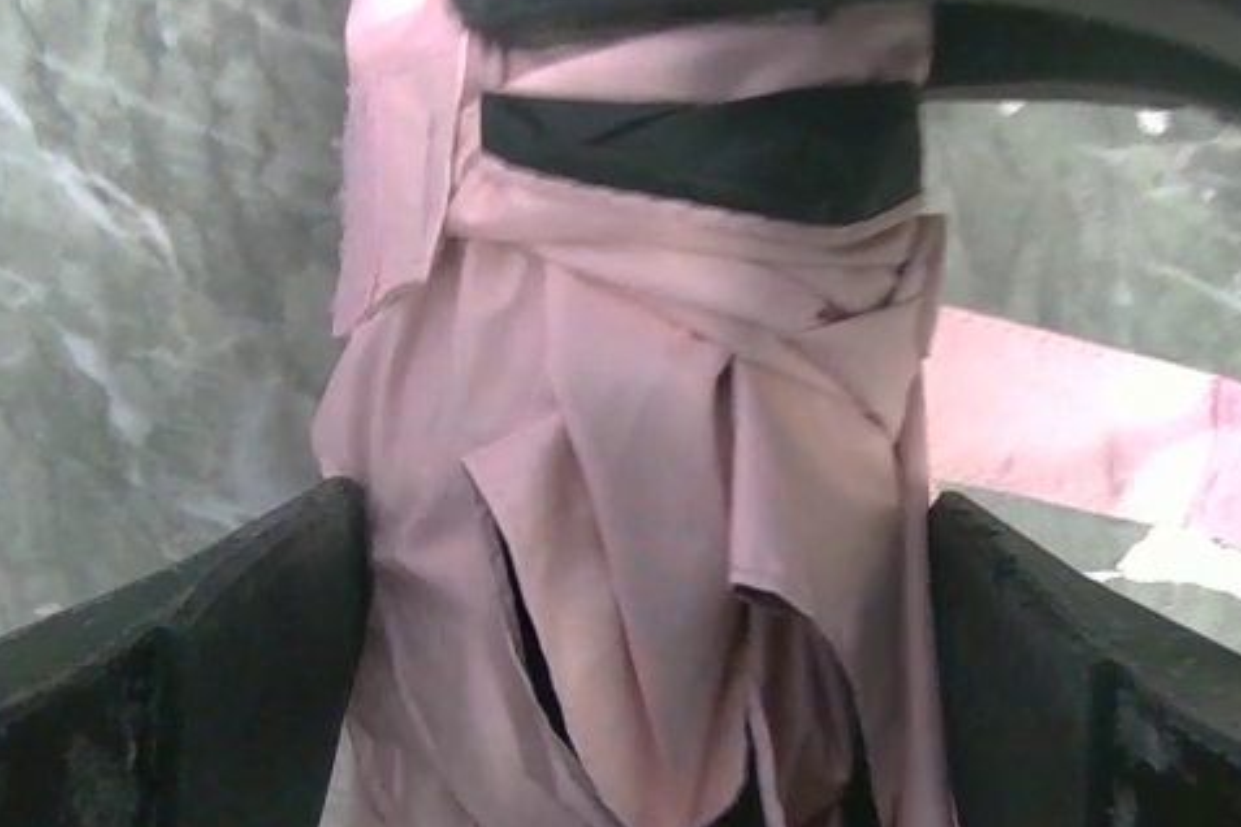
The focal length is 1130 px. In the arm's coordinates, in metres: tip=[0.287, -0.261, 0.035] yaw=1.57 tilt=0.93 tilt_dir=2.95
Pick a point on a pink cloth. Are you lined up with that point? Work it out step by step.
Pink cloth: at (625, 386)
Spot straight below the gripper: (648, 512)
Offset right in the image: about -0.010 m
Offset up in the image: about 0.017 m
Image right, in the arm's axes = (cos(yaw), sin(yaw)) = (cos(1.57), sin(1.57)) = (0.001, 1.000)
Image up, in the arm's axes = (-sin(yaw), cos(yaw)) = (-1.000, 0.001)
Move = offset right * image right + offset up * image up = -0.010 * (0.001, 1.000) + 0.017 * (-1.000, 0.001) = (-0.017, -0.010) m
Target = tip + move = (0.287, -0.261) + (-0.017, -0.010) = (0.270, -0.271) m
Distance to move = sqrt((-0.017)^2 + (-0.010)^2) = 0.01972 m
Lined up (within 0.02 m)? 0.01972 < 0.02, so yes
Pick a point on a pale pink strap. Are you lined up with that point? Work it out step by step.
Pale pink strap: at (1075, 425)
Spot straight below the gripper: (648, 512)
Offset right in the image: about 0.084 m
Offset up in the image: about 0.012 m
Image right, in the arm's axes = (cos(yaw), sin(yaw)) = (cos(1.57), sin(1.57)) = (0.001, 1.000)
Image up, in the arm's axes = (-sin(yaw), cos(yaw)) = (-1.000, 0.001)
Move = offset right * image right + offset up * image up = 0.084 * (0.001, 1.000) + 0.012 * (-1.000, 0.001) = (-0.012, 0.084) m
Target = tip + move = (0.287, -0.261) + (-0.012, 0.084) = (0.275, -0.177) m
Distance to move = sqrt((-0.012)^2 + 0.084^2) = 0.085 m
Lined up (within 0.02 m)? 0.085 >= 0.02, so no
